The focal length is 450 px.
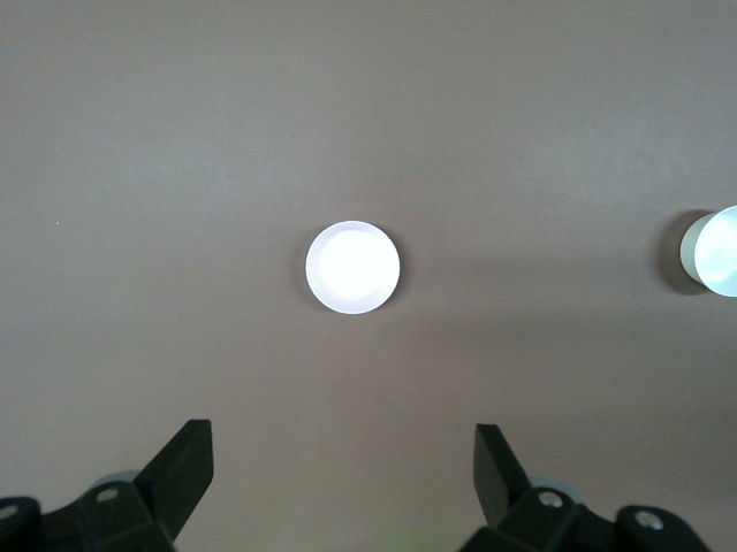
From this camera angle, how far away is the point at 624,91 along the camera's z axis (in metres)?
0.581

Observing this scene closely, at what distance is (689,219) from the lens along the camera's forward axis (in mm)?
602

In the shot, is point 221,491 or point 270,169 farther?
point 221,491

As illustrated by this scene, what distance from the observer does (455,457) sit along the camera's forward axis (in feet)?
2.123

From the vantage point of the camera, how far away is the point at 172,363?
62.7cm

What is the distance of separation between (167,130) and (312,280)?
275 millimetres

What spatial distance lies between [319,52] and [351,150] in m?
0.130

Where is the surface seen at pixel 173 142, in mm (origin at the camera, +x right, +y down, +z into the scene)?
(-263, -184, 586)

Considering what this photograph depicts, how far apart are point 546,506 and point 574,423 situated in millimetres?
612

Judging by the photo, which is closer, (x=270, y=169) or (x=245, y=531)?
(x=270, y=169)

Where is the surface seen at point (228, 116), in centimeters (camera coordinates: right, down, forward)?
(-18.8, -21.6, 58.3)

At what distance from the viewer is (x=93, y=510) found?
0.102 m

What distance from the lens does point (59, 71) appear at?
0.574m

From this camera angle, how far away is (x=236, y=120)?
0.583 meters

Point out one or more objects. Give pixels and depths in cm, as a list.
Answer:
- white bowl (720, 252): 57.7 cm

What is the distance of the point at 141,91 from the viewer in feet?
1.895

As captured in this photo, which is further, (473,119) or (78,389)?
(78,389)

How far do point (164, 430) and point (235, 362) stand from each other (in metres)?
0.148
